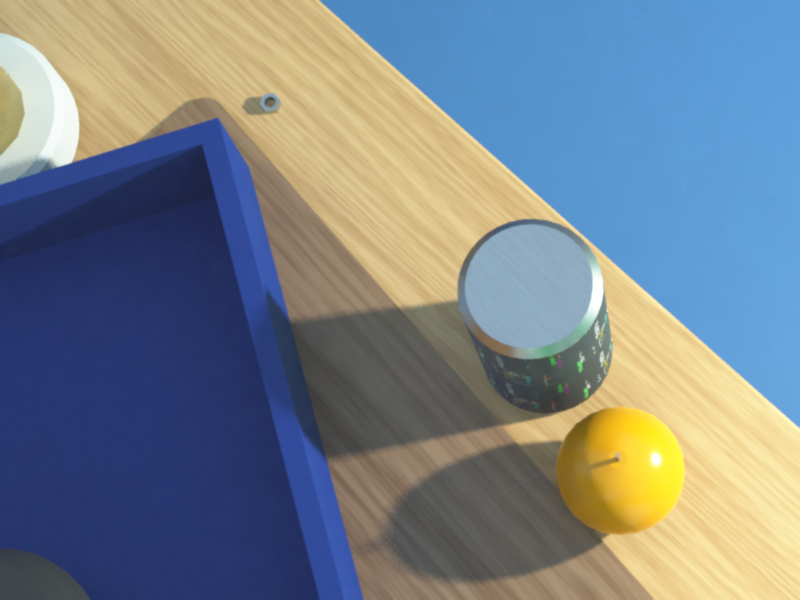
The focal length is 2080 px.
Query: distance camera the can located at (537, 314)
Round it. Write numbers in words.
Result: ninety-three centimetres
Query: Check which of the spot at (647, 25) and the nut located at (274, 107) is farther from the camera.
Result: the spot at (647, 25)
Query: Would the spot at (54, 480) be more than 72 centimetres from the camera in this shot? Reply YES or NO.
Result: YES
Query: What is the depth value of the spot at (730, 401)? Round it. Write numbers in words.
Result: one hundred three centimetres
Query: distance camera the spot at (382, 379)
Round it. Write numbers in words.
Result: one hundred six centimetres
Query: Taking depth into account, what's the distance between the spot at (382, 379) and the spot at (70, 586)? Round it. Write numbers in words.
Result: nineteen centimetres
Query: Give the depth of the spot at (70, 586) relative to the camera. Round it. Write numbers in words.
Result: ninety-seven centimetres
